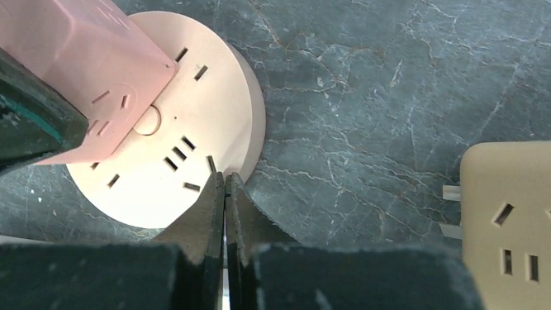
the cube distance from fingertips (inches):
3
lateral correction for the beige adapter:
right
